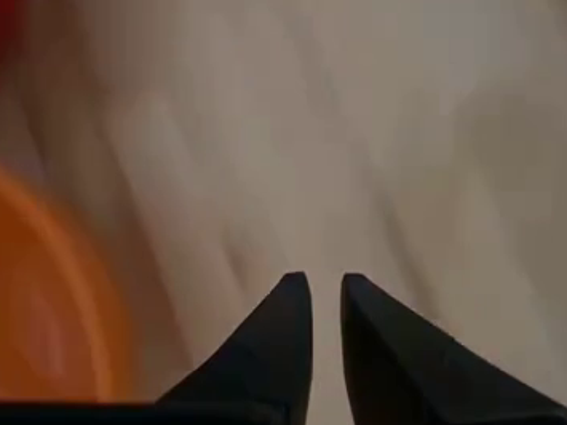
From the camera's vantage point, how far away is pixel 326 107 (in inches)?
10.96

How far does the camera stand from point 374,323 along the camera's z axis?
8.2 centimetres

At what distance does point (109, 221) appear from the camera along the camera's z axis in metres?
0.313

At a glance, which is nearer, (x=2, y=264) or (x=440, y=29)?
(x=440, y=29)

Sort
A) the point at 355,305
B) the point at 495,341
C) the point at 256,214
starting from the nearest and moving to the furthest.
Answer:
the point at 355,305 < the point at 495,341 < the point at 256,214

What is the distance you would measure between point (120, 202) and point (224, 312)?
9.2 centimetres

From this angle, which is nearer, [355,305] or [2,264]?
[355,305]

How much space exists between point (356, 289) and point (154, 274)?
0.228 metres

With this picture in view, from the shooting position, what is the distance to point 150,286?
1.008 ft

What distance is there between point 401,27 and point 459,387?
240 mm

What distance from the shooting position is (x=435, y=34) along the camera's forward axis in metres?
0.264

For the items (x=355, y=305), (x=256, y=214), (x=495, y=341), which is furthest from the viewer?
(x=256, y=214)

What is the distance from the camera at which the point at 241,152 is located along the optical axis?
291 millimetres

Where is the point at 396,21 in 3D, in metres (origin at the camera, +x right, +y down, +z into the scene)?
(0.059, -0.100, 0.268)

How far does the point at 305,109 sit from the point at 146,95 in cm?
9.8

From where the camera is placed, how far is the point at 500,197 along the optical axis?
0.258 meters

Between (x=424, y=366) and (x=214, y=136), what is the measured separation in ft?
0.797

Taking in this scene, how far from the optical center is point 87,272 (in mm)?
231

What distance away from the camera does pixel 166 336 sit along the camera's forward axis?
0.305 m

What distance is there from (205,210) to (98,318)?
94 millimetres

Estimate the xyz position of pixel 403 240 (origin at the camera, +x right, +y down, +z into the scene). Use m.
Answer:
(0.062, 0.014, 0.270)

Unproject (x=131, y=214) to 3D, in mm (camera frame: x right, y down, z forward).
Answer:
(-91, 1, 309)

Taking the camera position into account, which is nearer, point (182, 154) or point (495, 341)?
point (495, 341)
